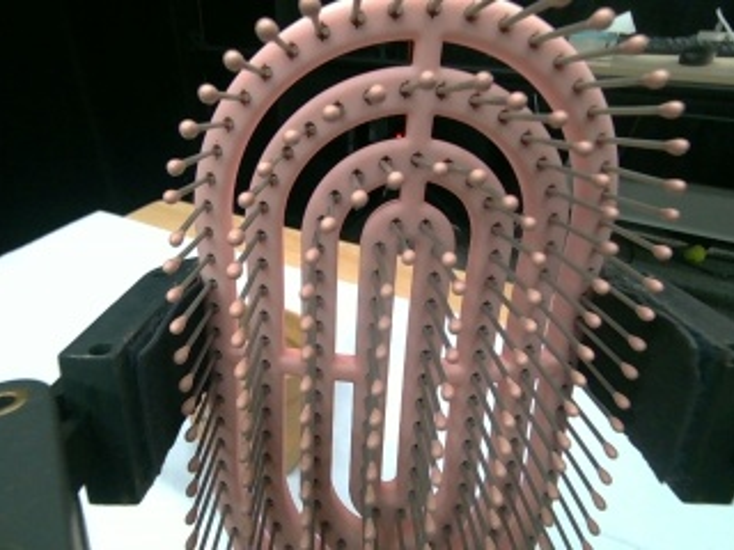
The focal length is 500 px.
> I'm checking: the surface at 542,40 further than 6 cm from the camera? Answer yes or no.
Yes
